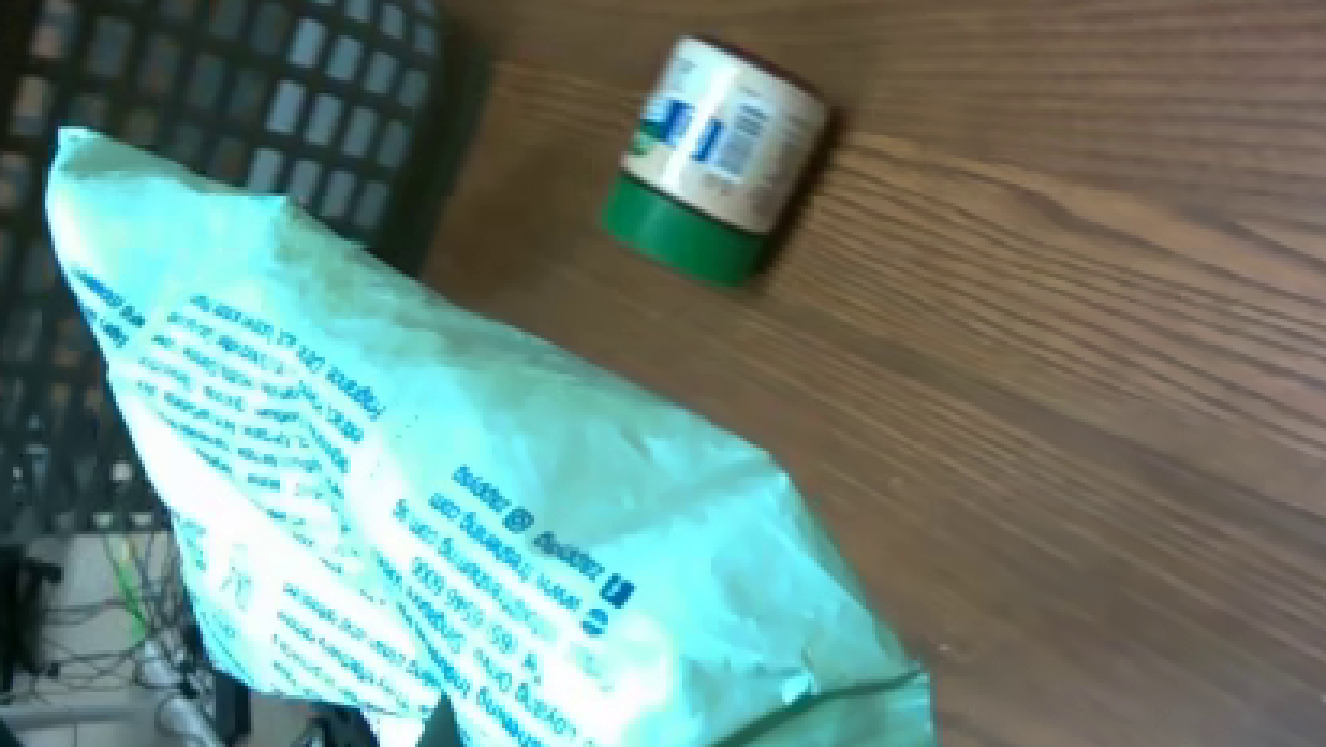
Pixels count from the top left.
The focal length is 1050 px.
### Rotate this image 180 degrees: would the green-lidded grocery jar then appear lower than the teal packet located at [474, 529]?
yes

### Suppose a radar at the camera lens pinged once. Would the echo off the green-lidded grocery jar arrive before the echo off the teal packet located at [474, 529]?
no

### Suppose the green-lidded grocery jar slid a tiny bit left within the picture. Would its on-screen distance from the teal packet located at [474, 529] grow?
no

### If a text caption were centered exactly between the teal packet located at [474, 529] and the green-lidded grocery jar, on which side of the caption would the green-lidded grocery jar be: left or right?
right

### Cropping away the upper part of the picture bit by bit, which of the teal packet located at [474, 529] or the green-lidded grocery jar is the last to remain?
the teal packet

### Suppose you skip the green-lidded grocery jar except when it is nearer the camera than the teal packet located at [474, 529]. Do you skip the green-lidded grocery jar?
yes

